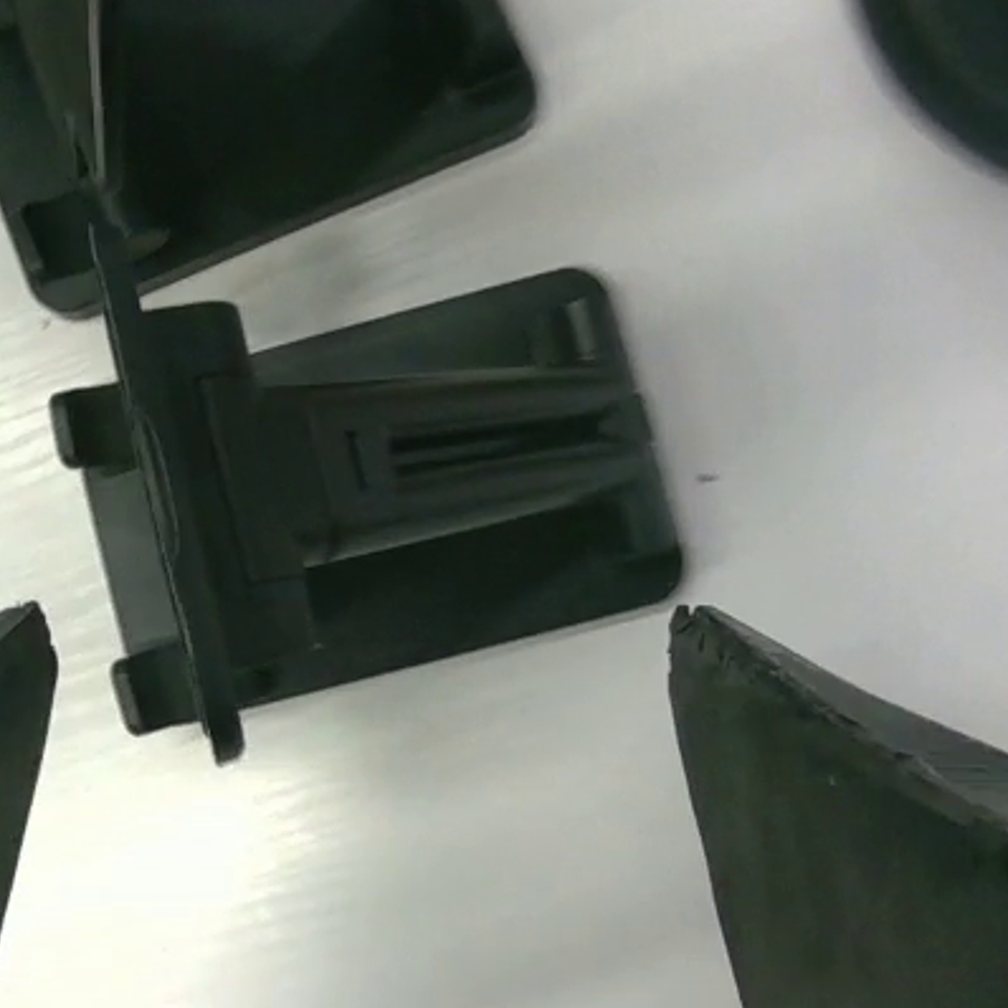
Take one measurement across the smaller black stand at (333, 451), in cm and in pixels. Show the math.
Actual size ≈ 11.1 cm
Opposite edges: (92, 512), (630, 377)
Apparent size = √((630 - 92)² + (512 - 377)²) = 555 px
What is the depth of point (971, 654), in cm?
21.8
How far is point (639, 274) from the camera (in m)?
0.227
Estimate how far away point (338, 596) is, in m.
0.223
